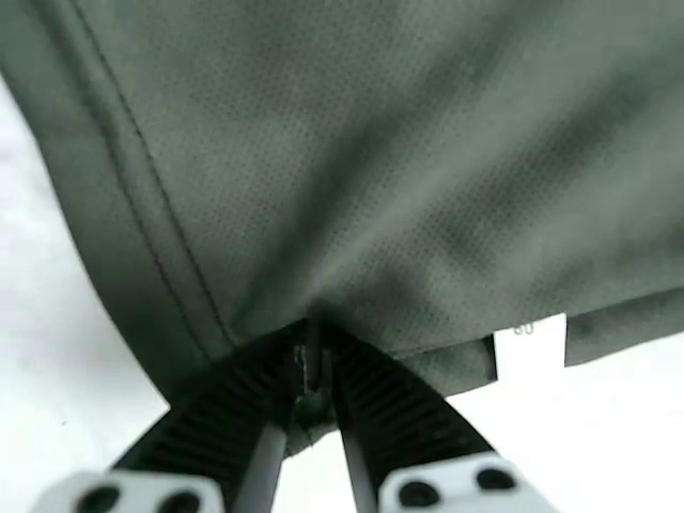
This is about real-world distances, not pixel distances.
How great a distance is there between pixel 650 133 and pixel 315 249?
80 mm

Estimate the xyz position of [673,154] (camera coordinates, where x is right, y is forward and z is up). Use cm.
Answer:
(7.6, 11.1, 2.4)

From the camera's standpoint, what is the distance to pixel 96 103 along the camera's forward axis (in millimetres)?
107

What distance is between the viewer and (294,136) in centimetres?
11.0

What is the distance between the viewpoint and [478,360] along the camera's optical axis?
0.424 feet

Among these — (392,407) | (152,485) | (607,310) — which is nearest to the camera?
(152,485)

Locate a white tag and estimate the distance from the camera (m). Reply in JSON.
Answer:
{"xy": [529, 338], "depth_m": 0.126}

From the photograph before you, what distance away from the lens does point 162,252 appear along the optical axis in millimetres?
118

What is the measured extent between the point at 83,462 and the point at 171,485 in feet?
0.308

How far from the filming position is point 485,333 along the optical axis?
0.123m

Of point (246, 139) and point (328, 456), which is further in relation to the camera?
point (328, 456)

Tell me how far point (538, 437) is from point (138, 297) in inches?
4.61

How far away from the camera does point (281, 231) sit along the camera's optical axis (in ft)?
0.387

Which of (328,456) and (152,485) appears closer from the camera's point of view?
(152,485)

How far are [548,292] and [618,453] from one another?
6.2 cm

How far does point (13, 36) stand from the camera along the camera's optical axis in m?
0.102

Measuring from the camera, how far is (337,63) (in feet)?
0.338

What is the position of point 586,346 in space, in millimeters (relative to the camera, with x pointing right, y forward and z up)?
(64, 127, -23)
